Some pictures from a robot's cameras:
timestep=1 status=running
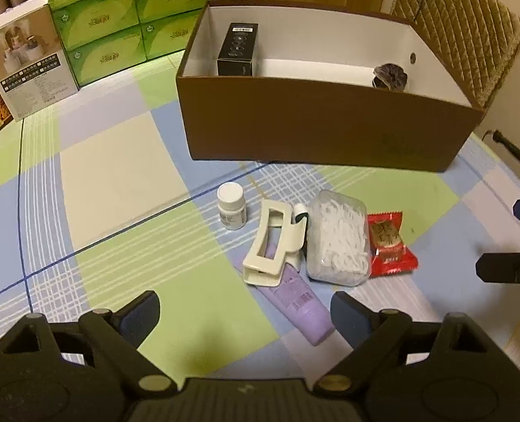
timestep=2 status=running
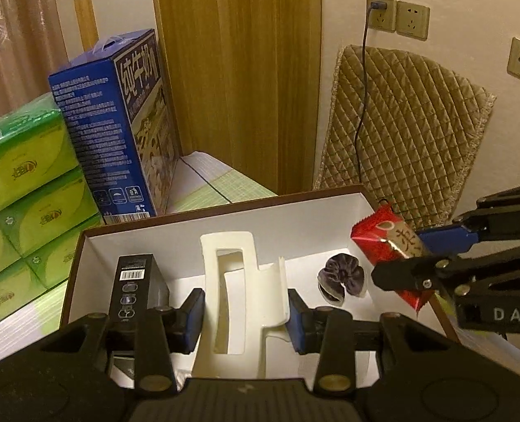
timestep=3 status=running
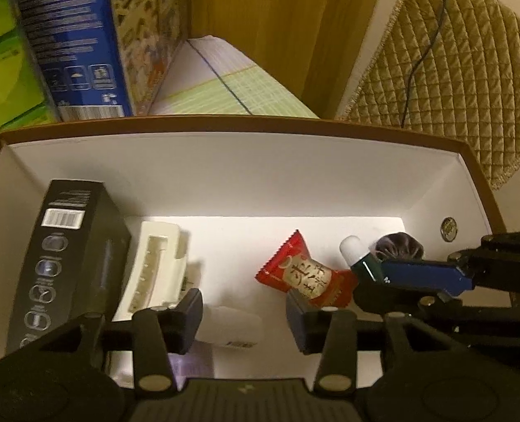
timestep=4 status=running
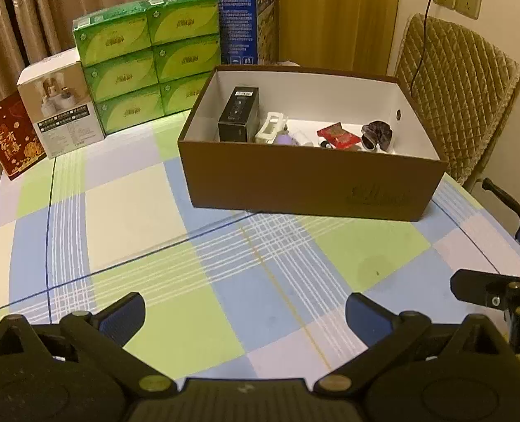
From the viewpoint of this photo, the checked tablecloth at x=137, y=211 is 0.432 meters away.
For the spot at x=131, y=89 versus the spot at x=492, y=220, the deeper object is the spot at x=131, y=89.
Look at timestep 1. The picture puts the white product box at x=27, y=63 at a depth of 0.337 meters.
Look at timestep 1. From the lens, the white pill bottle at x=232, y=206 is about 0.281 meters away.
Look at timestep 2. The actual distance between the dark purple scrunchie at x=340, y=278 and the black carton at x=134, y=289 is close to 0.238 meters.
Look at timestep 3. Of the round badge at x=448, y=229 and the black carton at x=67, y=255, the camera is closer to the black carton.
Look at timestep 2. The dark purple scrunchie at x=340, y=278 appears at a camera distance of 0.359 meters.
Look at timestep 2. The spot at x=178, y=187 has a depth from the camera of 0.551 meters.
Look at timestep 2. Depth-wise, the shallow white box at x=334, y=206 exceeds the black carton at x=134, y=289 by 0.069 meters.
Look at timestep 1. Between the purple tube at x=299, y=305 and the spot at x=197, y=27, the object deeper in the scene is the spot at x=197, y=27.
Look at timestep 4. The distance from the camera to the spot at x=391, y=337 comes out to 0.077 meters.
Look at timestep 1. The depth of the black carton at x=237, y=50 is 0.359 meters.
